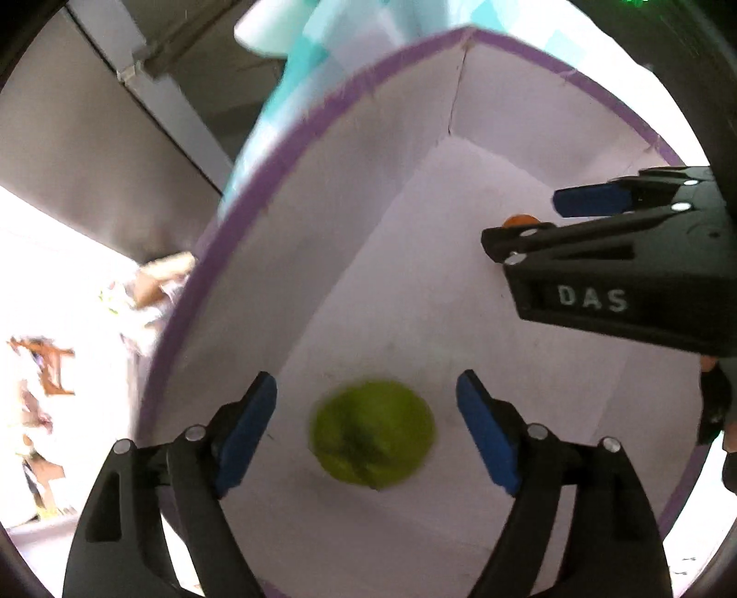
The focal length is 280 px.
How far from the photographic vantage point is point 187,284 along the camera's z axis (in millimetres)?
91

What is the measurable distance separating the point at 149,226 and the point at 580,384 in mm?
898

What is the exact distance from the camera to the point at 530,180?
0.210 meters

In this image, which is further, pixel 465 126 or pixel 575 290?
pixel 465 126

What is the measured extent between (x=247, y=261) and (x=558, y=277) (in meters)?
0.116

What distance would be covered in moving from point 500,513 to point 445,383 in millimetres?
127

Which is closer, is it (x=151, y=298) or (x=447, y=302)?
(x=447, y=302)

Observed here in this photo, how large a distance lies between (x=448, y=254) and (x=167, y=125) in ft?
1.402

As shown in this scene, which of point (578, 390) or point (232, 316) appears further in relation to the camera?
point (578, 390)

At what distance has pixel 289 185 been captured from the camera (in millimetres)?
115

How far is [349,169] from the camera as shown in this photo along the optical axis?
5.90 inches

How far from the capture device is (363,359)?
195 millimetres

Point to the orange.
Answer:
(519, 220)

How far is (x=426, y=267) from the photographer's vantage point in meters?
0.205

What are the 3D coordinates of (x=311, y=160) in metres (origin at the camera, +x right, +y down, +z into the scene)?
(-0.026, -0.066, 0.118)

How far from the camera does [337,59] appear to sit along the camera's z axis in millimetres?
122

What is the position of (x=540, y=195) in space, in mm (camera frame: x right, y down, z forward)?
(157, -98, 210)

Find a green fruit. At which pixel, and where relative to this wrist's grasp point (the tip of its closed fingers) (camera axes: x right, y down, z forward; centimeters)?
(373,433), offset (0.3, 3.0, 0.1)

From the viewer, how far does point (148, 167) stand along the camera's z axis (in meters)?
0.357
